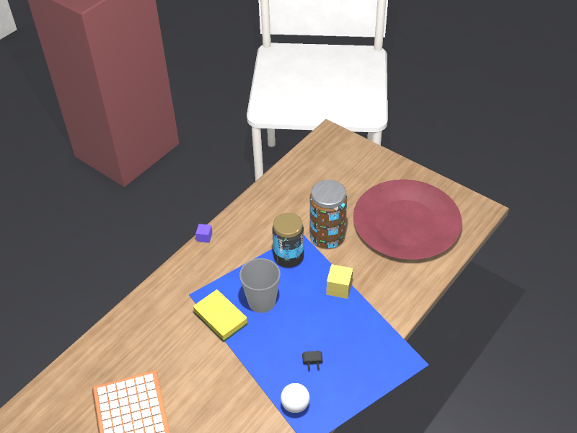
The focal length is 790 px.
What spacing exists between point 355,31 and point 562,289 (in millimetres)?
1085

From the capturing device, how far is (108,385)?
158.6cm

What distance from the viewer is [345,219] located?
1.790m

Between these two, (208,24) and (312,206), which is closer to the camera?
(312,206)

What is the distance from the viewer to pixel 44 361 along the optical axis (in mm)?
2414

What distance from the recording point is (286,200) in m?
1.939

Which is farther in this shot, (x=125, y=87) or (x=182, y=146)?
(x=182, y=146)

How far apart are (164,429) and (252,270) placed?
0.381 m

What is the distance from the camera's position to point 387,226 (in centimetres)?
187.0

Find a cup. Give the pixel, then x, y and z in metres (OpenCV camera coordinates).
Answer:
[260, 279], at (-0.061, 0.138, 1.724)

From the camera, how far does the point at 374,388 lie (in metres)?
1.582

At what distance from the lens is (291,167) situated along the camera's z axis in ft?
6.610

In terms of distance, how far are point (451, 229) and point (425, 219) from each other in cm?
7.0

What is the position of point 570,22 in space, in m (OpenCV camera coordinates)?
(1.269, -0.876, 3.557)

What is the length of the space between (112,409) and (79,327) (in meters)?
0.997

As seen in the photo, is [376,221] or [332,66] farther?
[332,66]

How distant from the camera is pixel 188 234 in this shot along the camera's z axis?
2.751 meters

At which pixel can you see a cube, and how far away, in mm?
[339,281], 1704 mm

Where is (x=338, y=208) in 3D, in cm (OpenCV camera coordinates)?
(11.0, -1.7, 173.6)
